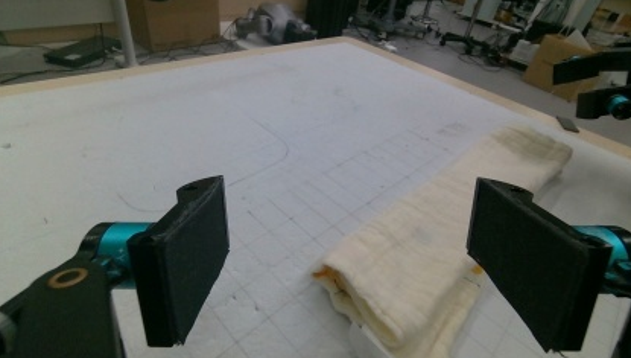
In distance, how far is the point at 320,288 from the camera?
0.642 feet

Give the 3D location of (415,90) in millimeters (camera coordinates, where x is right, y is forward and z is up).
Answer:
(143, 470, 126)

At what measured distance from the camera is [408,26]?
133.69 inches

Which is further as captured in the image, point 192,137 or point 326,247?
point 192,137

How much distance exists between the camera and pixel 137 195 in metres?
0.235

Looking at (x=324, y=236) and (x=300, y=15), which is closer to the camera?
(x=324, y=236)

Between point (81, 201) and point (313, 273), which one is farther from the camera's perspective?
point (81, 201)

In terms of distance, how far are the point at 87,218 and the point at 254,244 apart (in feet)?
0.360

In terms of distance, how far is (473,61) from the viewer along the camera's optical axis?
10.162 ft

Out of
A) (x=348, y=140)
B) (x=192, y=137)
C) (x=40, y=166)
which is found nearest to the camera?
(x=40, y=166)

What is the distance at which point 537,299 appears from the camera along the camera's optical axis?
7.3 centimetres

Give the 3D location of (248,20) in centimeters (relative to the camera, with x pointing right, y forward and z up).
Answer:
(-50.4, 248.3, 119.2)

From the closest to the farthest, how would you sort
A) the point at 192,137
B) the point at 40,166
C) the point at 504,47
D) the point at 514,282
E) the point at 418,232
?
the point at 514,282 → the point at 418,232 → the point at 40,166 → the point at 192,137 → the point at 504,47

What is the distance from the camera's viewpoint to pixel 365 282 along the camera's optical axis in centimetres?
17.4

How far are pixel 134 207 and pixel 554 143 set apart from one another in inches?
14.99

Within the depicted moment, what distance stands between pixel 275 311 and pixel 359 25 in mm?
3747

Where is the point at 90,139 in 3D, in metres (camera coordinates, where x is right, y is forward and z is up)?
(-0.191, 0.279, 0.034)

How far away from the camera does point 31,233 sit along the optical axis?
0.651ft

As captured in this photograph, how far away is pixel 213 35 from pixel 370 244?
8.443 ft

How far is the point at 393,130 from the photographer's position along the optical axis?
14.33 inches

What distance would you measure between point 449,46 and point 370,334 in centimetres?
379.8

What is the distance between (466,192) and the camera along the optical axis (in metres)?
0.258

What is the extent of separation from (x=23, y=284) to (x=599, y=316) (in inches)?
13.30
